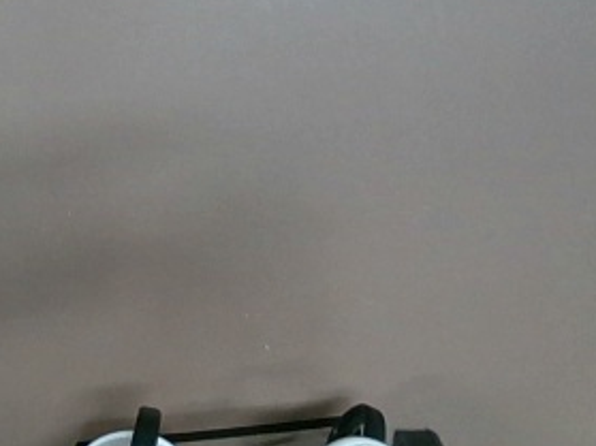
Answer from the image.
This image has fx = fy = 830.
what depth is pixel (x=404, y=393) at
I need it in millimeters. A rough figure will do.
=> 672 mm
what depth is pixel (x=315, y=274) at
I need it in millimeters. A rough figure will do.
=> 639 mm
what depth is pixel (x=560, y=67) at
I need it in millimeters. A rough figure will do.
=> 624 mm
